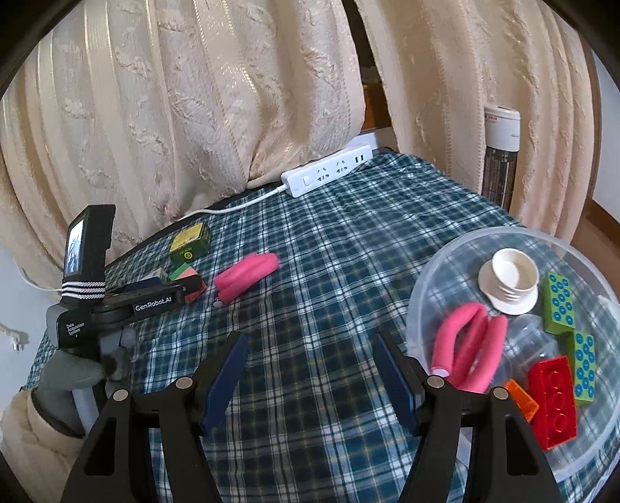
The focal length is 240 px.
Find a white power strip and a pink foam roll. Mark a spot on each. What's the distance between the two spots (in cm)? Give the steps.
White power strip: pixel (300, 180), depth: about 39.2 cm
Pink foam roll: pixel (261, 267), depth: about 25.7 cm
Difference across the image: about 15.8 cm
Depth difference = 39.2 - 25.7 = 13.5 cm
Straight-line distance = sqrt(difference across the image^2 + depth difference^2) = sqrt(15.8^2 + 13.5^2) = 20.8 cm
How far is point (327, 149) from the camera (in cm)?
37.7
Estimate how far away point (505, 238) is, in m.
0.176
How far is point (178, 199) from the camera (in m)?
0.450
